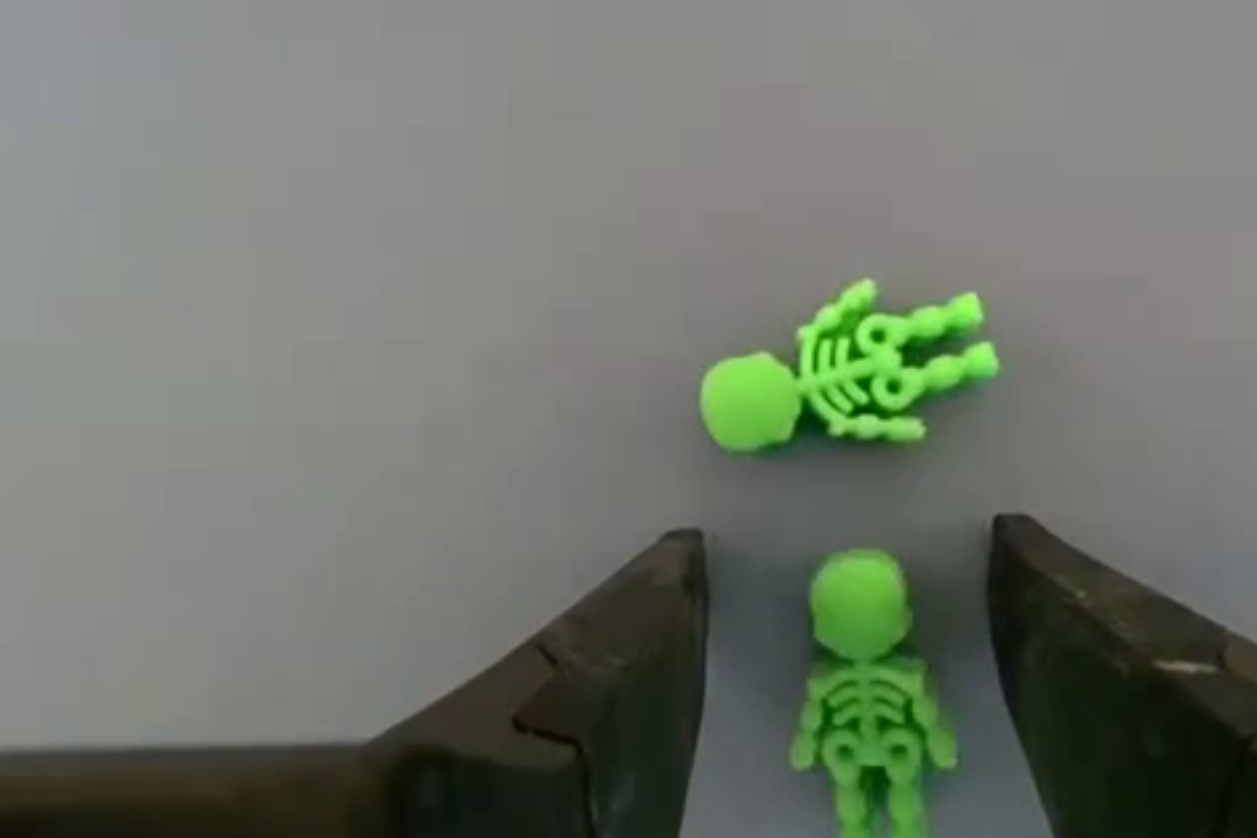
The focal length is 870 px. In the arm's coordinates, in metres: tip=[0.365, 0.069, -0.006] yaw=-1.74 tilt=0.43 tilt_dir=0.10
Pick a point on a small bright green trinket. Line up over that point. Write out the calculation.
Small bright green trinket: at (874, 727)
Where the gripper would land: (843, 576)
Gap right in the image: about 0.004 m
Gap up in the image: about -0.018 m
Image right, in the arm's axes = (cos(yaw), sin(yaw)) = (cos(-1.74), sin(-1.74)) = (-0.168, -0.986)
Image up, in the arm's axes = (-sin(yaw), cos(yaw)) = (0.986, -0.168)
Move = gap right * image right + gap up * image up = 0.004 * (-0.168, -0.986) + (-0.018) * (0.986, -0.168) = (-0.018, -0.001) m
Goal = tip + move = (0.365, 0.069) + (-0.018, -0.001) = (0.347, 0.068) m
Length of the move = sqrt((-0.018)^2 + (-0.001)^2) = 0.018 m
Lined up already (within 0.02 m)? 0.018 < 0.02, so yes
